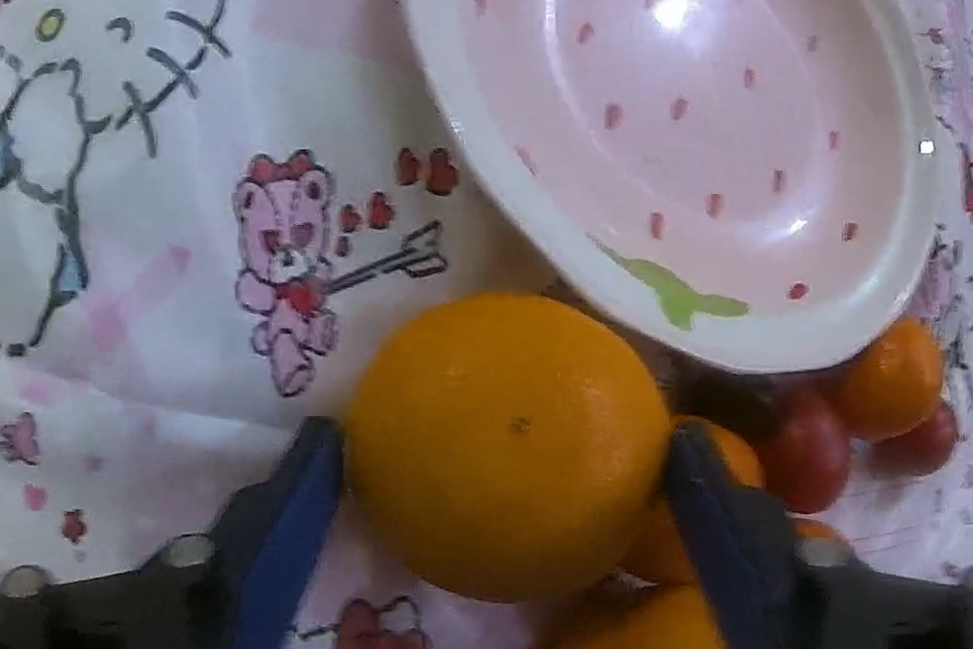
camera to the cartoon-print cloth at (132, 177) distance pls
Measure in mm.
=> 105 millimetres
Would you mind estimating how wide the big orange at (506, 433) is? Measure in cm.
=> 5.9 centimetres
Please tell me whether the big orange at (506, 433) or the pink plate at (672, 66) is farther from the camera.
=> the pink plate
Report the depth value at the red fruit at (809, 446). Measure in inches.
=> 6.0 inches
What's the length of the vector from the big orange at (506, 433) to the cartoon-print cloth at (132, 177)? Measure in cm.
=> 8.8 centimetres
